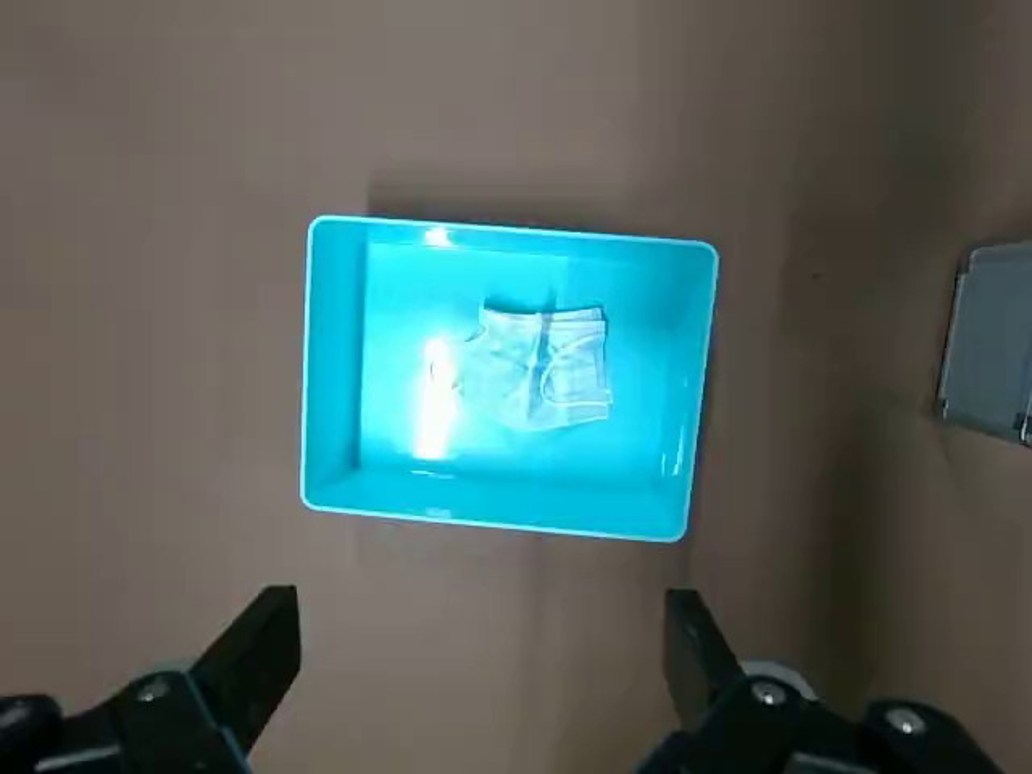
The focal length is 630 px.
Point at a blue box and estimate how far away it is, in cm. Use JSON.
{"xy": [392, 447], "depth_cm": 61.5}
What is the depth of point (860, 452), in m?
0.591
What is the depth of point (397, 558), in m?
0.630
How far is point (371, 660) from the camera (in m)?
0.647
